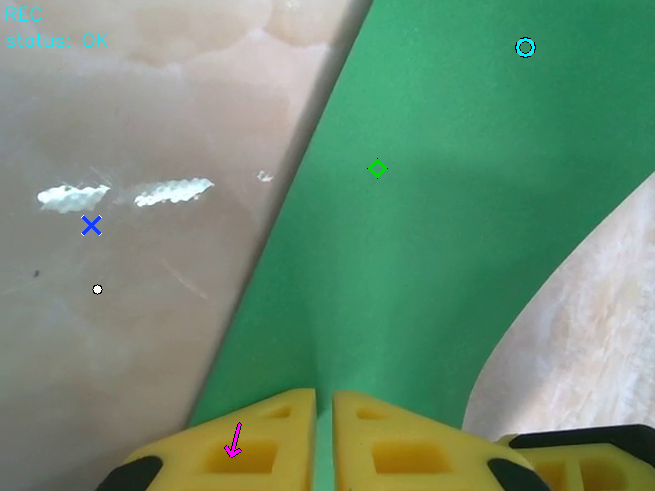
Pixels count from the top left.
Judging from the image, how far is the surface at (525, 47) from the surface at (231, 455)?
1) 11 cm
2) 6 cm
1)
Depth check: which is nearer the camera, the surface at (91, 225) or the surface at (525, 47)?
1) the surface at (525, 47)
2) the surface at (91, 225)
2)
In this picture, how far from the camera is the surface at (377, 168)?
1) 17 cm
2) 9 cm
2)
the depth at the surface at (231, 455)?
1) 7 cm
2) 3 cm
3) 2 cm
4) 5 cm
1)
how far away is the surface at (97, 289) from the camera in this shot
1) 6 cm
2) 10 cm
1)
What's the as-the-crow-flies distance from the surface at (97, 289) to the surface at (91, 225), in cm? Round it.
1 cm.
